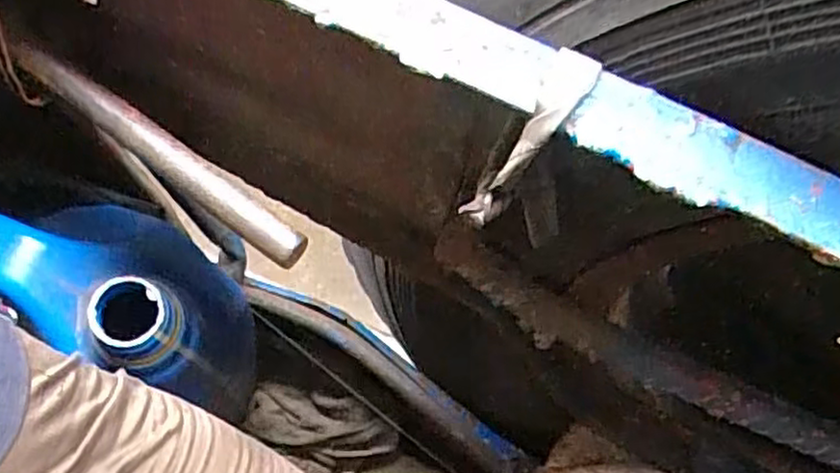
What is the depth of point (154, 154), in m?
0.265
